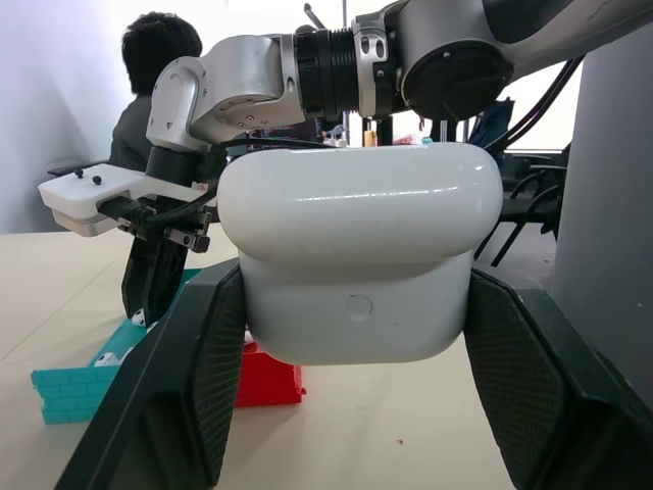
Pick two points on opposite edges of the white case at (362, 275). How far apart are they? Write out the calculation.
Actual size ≈ 4.6 cm
Opposite edges: (358, 149), (366, 362)
Size in the image = sqrt((366 - 358)^2 + (362 - 149)^2) = 213 px
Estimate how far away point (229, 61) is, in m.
0.270
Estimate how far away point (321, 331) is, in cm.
8.7
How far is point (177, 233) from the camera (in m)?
0.291
